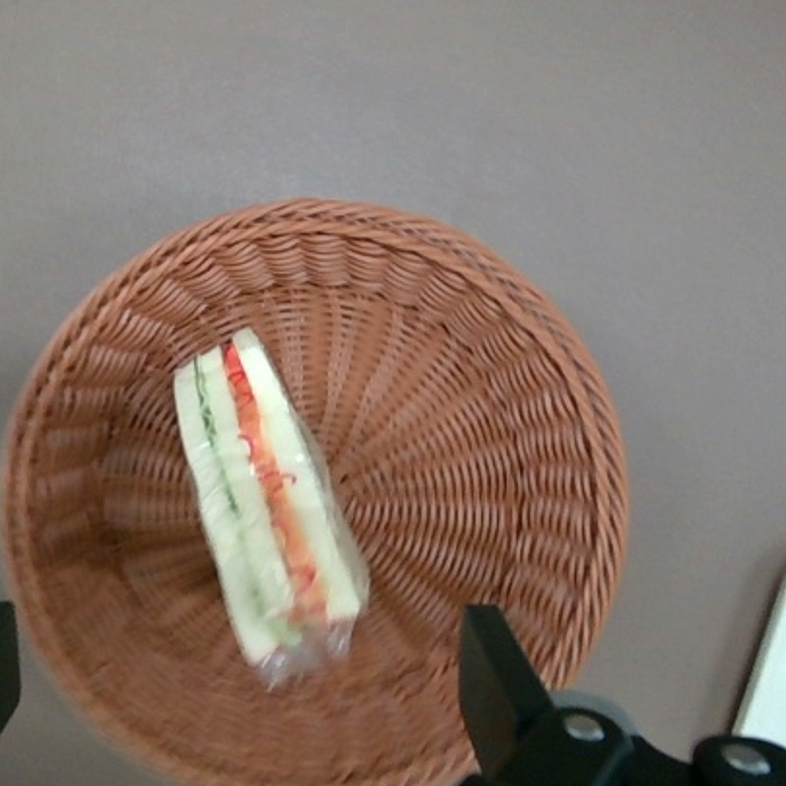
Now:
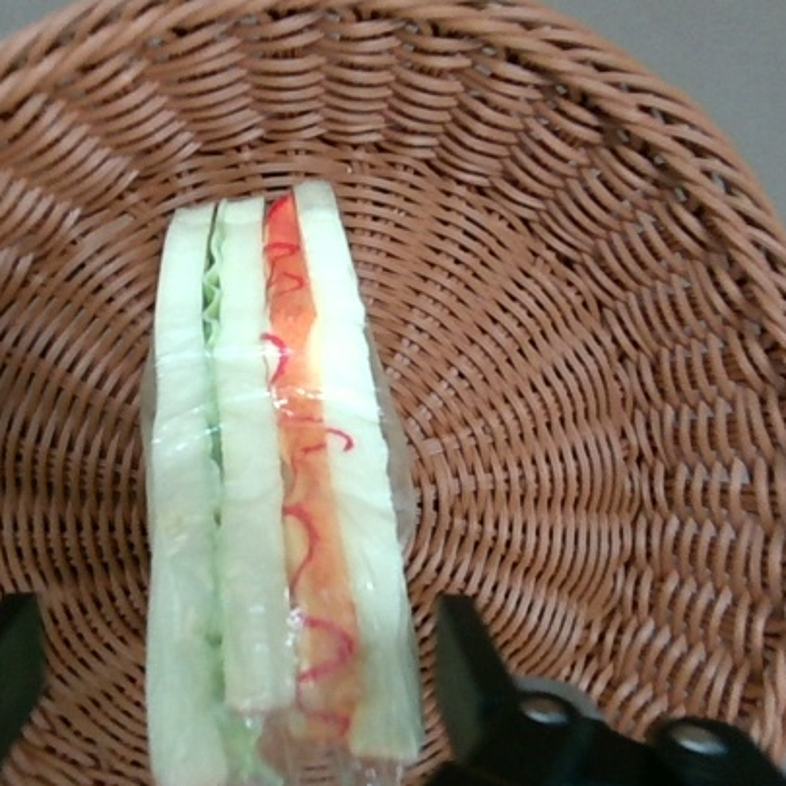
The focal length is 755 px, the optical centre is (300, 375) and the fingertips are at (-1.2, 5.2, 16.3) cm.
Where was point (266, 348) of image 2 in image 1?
[242, 443]
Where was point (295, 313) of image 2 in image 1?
[251, 418]
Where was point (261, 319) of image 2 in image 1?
[235, 426]
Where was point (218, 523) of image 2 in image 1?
[241, 540]
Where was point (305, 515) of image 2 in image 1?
[281, 523]
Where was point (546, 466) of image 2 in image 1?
[459, 474]
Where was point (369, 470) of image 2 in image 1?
[306, 490]
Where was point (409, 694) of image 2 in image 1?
[351, 587]
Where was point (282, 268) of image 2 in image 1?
[239, 389]
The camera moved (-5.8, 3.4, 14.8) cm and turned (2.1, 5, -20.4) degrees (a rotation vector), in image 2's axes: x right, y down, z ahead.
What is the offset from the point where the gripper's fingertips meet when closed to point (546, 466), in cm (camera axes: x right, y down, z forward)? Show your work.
Same point in image 1: (459, 474)
Lens distortion: small
Without the rotation = (459, 474) rotated by (-2.1, -5, 20.4) degrees = (345, 538)
Parallax in x = 345 - 546 = -201 px
Pixels from centre = 345 - 300 = 45 px
Depth = (focal length · move right - pixels from centre · move ahead) / parallax = (755 · (-5.8) - 45 · 14.8) / (-201) = (-4379 - 666) / (-201) = -5045 / (-201) = 25.1 cm
Right of the camera = (x - centre x) · depth / focal length = (546 - 300) · 25.1 / 755 = 8.2 cm
Down from the camera = (y - centre y) · depth / focal length = (466 - 375) · 25.1 / 755 = 3.0 cm
From the fingertips = (right, down, depth) - fingertips = (8.2, 3.0, 25.1) - (-1.2, 5.2, 16.3) = (9.4, -2.2, 8.8) cm
Would closing now pinch that exact spot? no
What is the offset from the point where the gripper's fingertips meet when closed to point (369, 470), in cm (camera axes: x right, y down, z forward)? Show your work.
Same point in image 1: (306, 490)
Lens distortion: small
Without the rotation = (306, 490) rotated by (-2.1, -5, 20.4) degrees = (195, 502)
Parallax in x = 195 - 369 = -174 px
Pixels from centre = 195 - 300 = -105 px
Depth = (focal length · move right - pixels from centre · move ahead) / parallax = (755 · (-5.8) - (-105) · 14.8) / (-174) = (-4379 - (-1554)) / (-174) = -2825 / (-174) = 16.2 cm
Right of the camera = (x - centre x) · depth / focal length = (369 - 300) · 16.2 / 755 = 1.5 cm
Down from the camera = (y - centre y) · depth / focal length = (470 - 375) · 16.2 / 755 = 2.0 cm
From the fingertips = (right, down, depth) - fingertips = (1.5, 2.0, 16.2) - (-1.2, 5.2, 16.3) = (2.7, -3.2, -0.1) cm
Would closing now pinch that exact spot? no
